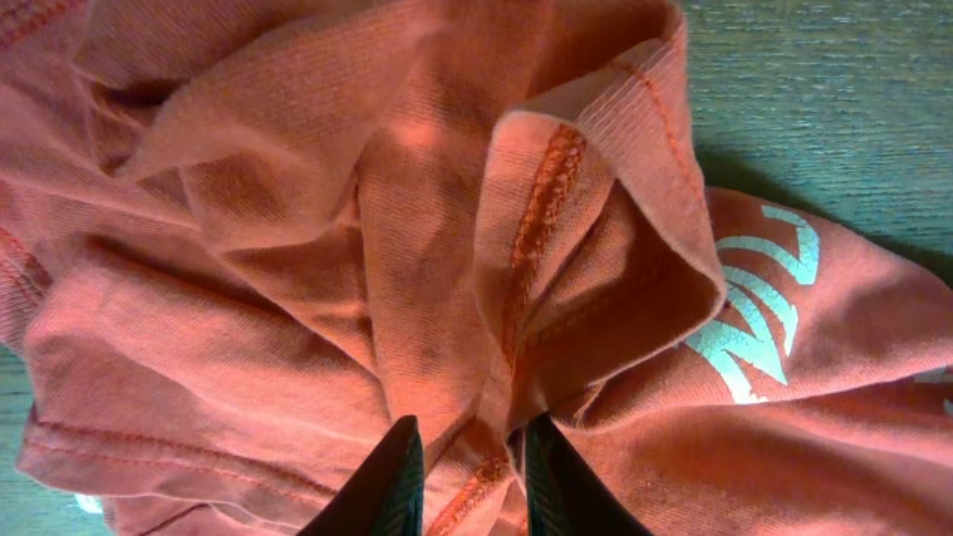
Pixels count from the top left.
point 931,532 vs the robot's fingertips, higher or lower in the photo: lower
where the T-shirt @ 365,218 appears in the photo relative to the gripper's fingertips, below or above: above
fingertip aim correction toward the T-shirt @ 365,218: 2.5 centimetres to the left, then 3.3 centimetres up
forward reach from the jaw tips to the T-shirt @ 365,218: 3.5 centimetres
